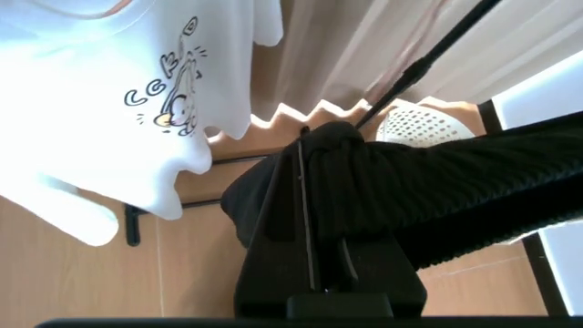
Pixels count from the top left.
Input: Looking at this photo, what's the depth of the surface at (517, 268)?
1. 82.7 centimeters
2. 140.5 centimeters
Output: 2. 140.5 centimeters
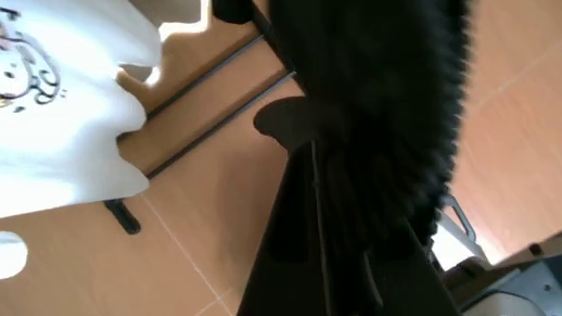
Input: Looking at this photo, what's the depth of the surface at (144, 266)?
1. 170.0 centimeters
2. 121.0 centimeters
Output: 2. 121.0 centimeters
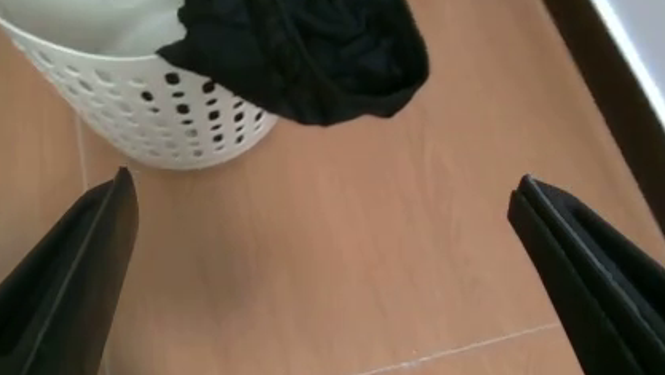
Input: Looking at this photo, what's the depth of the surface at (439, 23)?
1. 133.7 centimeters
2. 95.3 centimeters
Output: 2. 95.3 centimeters
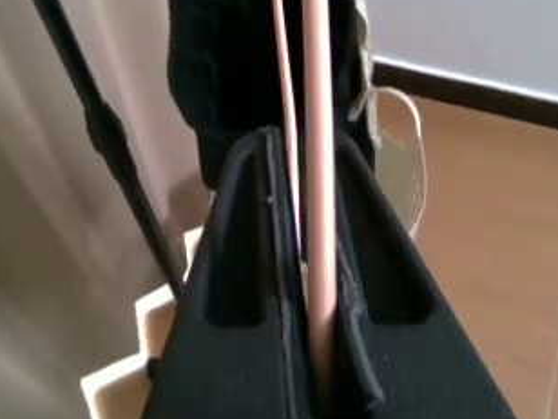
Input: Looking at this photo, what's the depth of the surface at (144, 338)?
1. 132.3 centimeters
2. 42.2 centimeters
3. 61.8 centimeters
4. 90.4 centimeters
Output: 1. 132.3 centimeters
